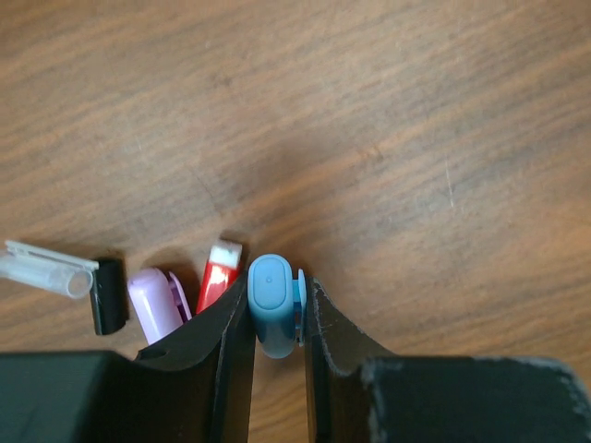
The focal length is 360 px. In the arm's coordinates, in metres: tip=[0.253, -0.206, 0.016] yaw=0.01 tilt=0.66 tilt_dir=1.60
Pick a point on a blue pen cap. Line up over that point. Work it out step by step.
Blue pen cap: at (275, 304)
Going straight down, the gripper lands at: (281, 283)
Offset right in the image ≈ 0.000 m
Offset up in the image ≈ 0.006 m (measured parallel to the ground, though from here the point appears below the landing spot)
Image right, in the arm's axes = (cos(yaw), sin(yaw)) = (cos(0.01), sin(0.01)) = (1.000, 0.010)
Image up, in the arm's axes = (-sin(yaw), cos(yaw)) = (-0.010, 1.000)
Move = offset right × image right + offset up × image up = 0.000 × (1.000, 0.010) + 0.006 × (-0.010, 1.000) = (0.000, 0.006) m
Goal = tip + move = (0.253, -0.206) + (0.000, 0.006) = (0.253, -0.200) m
Distance to move = √(0.000² + 0.006²) = 0.006 m
Lined up to begin with (within 0.02 m)? 0.006 < 0.02, so yes
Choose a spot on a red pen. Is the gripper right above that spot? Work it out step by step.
Red pen: at (223, 268)
Going straight down, the gripper lands at: (281, 283)
Offset right in the image ≈ -0.023 m
Offset up in the image ≈ 0.009 m
Image right, in the arm's axes = (cos(yaw), sin(yaw)) = (cos(0.01), sin(0.01)) = (1.000, 0.010)
Image up, in the arm's axes = (-sin(yaw), cos(yaw)) = (-0.010, 1.000)
Move = offset right × image right + offset up × image up = -0.023 × (1.000, 0.010) + 0.009 × (-0.010, 1.000) = (-0.023, 0.009) m
Goal = tip + move = (0.253, -0.206) + (-0.023, 0.009) = (0.230, -0.197) m
Distance to move = √((-0.023)² + 0.009²) = 0.025 m
Lined up (within 0.02 m)? 0.025 ≥ 0.02, so no
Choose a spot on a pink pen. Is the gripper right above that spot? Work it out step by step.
Pink pen: at (157, 294)
Going straight down, the gripper lands at: (281, 283)
Offset right in the image ≈ -0.046 m
Offset up in the image ≈ 0.000 m
Image right, in the arm's axes = (cos(yaw), sin(yaw)) = (cos(0.01), sin(0.01)) = (1.000, 0.010)
Image up, in the arm's axes = (-sin(yaw), cos(yaw)) = (-0.010, 1.000)
Move = offset right × image right + offset up × image up = -0.046 × (1.000, 0.010) + 0.000 × (-0.010, 1.000) = (-0.046, 0.000) m
Goal = tip + move = (0.253, -0.206) + (-0.046, 0.000) = (0.207, -0.206) m
Distance to move = √((-0.046)² + 0.000²) = 0.046 m
Lined up (within 0.02 m)? 0.046 ≥ 0.02, so no
